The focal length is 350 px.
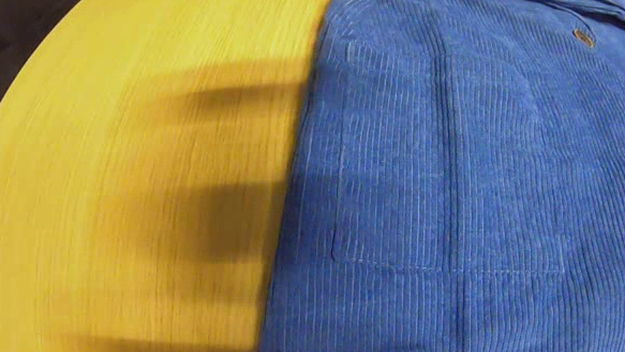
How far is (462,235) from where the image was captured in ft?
0.49

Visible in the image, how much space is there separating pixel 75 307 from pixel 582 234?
12.31 inches

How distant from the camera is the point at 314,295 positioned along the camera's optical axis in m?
0.15

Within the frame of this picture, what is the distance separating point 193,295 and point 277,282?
49 mm

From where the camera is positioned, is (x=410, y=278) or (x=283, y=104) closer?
(x=410, y=278)

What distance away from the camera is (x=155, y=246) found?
17.6 centimetres

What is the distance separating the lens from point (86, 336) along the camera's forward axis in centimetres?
16.2

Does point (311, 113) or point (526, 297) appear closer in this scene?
point (526, 297)

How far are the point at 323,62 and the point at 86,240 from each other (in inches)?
7.62

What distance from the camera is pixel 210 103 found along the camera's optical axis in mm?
207

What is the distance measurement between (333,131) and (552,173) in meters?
0.12

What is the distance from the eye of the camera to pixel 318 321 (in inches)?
5.65

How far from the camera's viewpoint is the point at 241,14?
0.795 ft

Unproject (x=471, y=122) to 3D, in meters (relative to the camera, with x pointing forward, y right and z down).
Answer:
(0.175, 0.085, -0.038)

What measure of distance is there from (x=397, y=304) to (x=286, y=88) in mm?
152

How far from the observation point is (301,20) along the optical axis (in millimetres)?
231

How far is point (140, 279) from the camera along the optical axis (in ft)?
0.56

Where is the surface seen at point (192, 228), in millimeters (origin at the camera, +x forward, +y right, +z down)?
(177, -66, 29)

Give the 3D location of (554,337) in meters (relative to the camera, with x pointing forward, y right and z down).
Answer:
(0.123, 0.124, 0.084)

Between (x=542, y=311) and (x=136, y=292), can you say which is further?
(x=136, y=292)

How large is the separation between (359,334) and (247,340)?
0.06 meters
